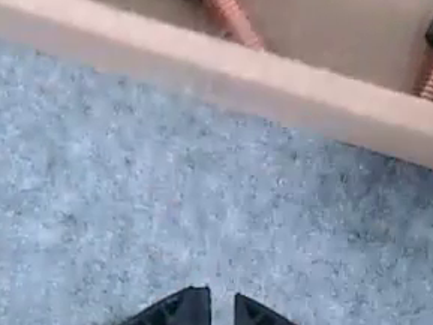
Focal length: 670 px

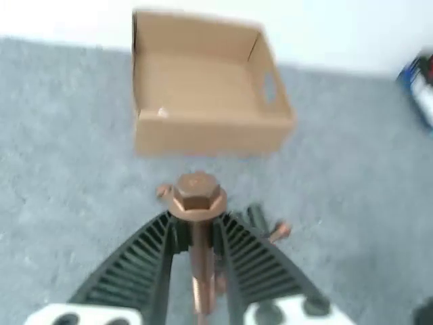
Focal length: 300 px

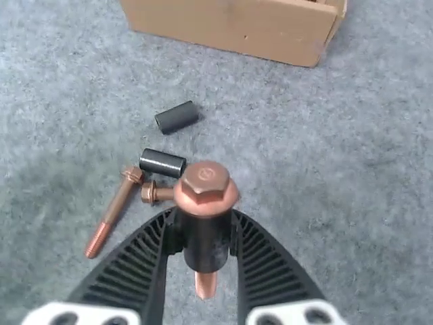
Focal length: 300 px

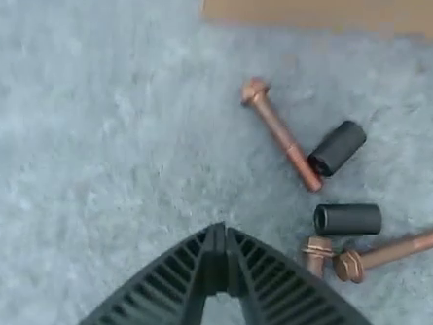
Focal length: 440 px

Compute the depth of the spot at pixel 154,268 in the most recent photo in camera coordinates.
4 in from the camera.
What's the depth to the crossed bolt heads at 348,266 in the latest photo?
Looks like 9 in.
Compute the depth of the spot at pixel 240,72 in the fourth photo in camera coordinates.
It's 11 in away.
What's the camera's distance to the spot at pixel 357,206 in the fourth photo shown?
Roughly 10 in from the viewpoint.
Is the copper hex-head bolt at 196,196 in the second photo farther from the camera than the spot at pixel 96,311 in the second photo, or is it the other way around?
The copper hex-head bolt at 196,196 in the second photo is further away.
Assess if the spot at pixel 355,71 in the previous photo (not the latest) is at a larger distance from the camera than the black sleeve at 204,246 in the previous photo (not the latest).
Yes
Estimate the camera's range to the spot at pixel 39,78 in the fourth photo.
Roughly 10 in from the viewpoint.
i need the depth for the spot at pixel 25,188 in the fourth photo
Depth: 9 in.
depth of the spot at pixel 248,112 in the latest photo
About 10 in from the camera.
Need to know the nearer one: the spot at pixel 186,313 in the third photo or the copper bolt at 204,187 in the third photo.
Looks like the copper bolt at 204,187 in the third photo.
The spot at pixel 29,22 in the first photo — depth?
I'd estimate 5 in.
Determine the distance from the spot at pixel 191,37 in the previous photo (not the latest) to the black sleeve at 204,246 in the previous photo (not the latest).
Approximately 9 in.
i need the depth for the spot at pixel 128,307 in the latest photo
Depth: 4 in.
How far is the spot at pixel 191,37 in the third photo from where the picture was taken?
I'd say 12 in.
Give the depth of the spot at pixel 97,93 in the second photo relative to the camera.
16 in.
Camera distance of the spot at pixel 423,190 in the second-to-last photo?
I'd estimate 10 in.
